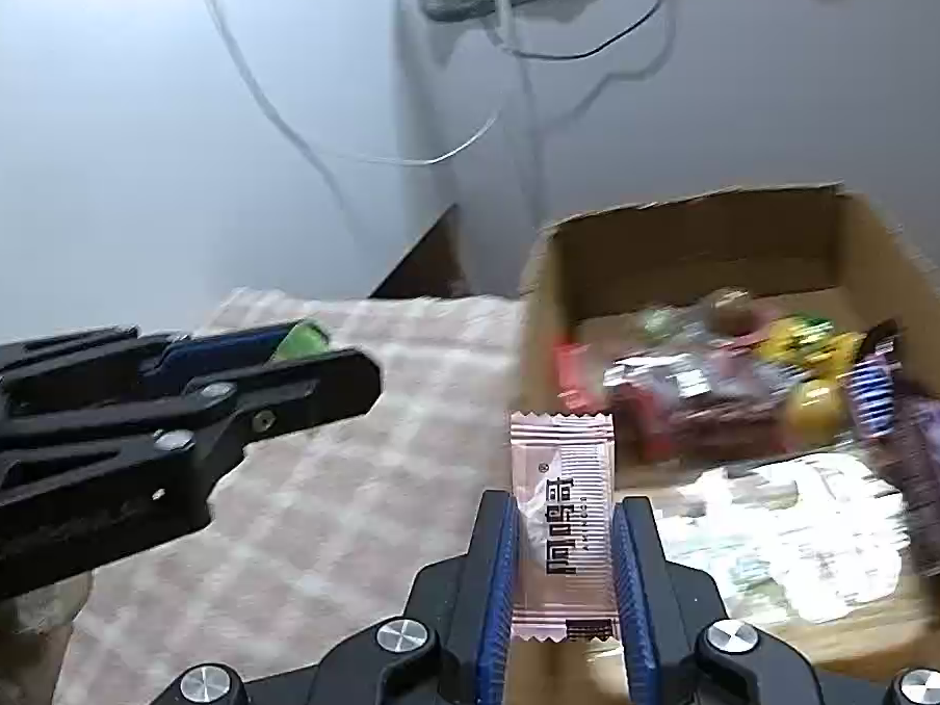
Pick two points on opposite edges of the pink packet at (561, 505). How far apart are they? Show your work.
Real size ≈ 4.6 cm
Endpoints: (561, 415), (563, 639)
Size in pixels = √((563 - 561)² + (639 - 415)²) = 224 px
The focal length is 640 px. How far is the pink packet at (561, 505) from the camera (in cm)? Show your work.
Distance = focal length · real size / size in pixels = 640 · 4.6 / 224 = 13.1 cm
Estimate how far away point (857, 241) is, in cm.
31.0
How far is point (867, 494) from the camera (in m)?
0.195
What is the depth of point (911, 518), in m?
0.184
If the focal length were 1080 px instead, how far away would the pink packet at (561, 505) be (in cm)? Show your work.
Distance = focal length · real size / size in pixels = 1080 · 4.6 / 224 = 22.2 cm
